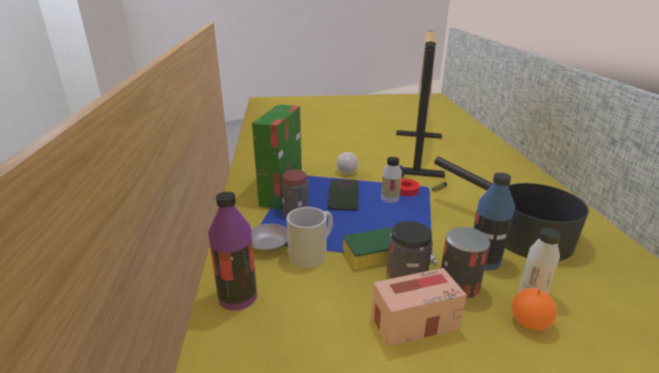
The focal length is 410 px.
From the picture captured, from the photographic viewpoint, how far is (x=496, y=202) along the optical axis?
754 mm

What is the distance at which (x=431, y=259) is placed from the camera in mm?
826

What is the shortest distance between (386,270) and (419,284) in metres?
0.151

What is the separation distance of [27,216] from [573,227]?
88.6 centimetres

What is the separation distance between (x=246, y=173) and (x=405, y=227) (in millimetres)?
584

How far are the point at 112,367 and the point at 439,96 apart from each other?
1.707 meters

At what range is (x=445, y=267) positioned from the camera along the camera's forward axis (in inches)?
28.97

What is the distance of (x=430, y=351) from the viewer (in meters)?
0.638

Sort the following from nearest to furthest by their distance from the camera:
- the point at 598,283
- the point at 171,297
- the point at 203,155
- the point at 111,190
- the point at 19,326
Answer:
the point at 19,326
the point at 111,190
the point at 598,283
the point at 171,297
the point at 203,155

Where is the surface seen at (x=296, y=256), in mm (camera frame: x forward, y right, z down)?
(808, -64, 135)

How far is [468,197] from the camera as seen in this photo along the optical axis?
1.077m

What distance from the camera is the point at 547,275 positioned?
0.704 meters

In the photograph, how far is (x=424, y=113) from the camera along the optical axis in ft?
3.643

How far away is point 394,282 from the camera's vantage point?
0.670m

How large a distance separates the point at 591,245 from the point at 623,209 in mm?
132

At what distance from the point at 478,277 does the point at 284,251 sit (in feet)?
1.255

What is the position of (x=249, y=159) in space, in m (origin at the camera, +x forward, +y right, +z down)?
(1.286, -0.249, -0.083)

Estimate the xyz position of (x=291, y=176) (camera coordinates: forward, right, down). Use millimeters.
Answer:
(941, -87, -22)

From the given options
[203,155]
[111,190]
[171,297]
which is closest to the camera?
[111,190]

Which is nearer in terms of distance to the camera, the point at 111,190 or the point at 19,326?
the point at 19,326

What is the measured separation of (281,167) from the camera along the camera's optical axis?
97.4 cm

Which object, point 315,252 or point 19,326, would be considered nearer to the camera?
point 19,326
